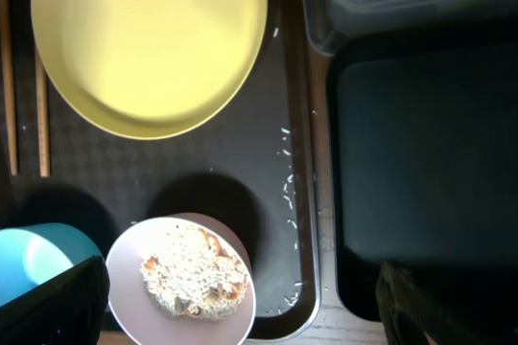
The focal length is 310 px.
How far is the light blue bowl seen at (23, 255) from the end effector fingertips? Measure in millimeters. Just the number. 303
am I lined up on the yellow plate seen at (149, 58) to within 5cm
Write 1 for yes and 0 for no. 0
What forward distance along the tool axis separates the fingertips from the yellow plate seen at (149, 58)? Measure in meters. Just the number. 0.192
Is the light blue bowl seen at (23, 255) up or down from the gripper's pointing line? down
